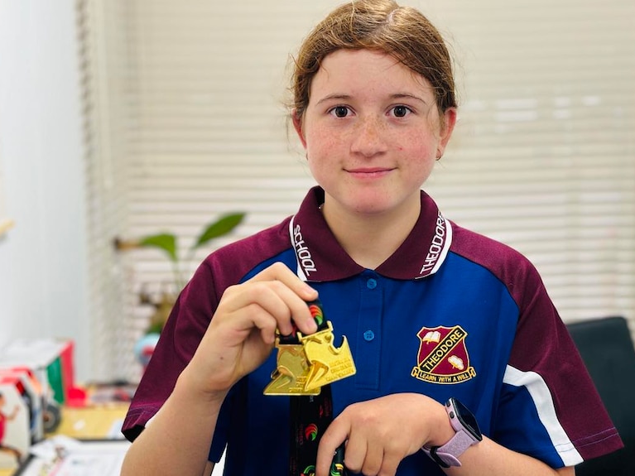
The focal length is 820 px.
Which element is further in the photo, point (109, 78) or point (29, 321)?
point (109, 78)

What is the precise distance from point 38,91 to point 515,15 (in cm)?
173

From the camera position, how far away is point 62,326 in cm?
266

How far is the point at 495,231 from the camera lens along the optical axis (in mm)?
3225

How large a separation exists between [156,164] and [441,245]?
7.33 feet

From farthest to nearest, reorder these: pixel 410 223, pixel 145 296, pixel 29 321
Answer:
pixel 145 296 → pixel 29 321 → pixel 410 223

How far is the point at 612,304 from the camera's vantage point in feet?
10.8

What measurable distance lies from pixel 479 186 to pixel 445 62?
2236mm

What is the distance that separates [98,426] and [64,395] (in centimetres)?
24

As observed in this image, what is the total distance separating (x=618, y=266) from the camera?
10.7 ft

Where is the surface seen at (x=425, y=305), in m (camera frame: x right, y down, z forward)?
(0.13, 0.08, 0.99)

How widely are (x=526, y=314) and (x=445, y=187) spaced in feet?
7.30

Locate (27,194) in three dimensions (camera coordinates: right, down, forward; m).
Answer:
(-0.83, -0.13, 2.37)

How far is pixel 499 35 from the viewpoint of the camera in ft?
10.1

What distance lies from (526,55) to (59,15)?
5.50 ft

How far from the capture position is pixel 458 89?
1.14 m

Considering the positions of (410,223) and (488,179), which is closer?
(410,223)

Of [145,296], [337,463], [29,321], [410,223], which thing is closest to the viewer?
[337,463]

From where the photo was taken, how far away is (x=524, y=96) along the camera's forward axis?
3117 millimetres

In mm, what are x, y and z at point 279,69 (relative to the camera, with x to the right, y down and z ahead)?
(-142, -629, 3071)

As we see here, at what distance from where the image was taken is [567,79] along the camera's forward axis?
122 inches

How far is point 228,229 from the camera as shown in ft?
9.04

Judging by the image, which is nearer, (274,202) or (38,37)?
(38,37)
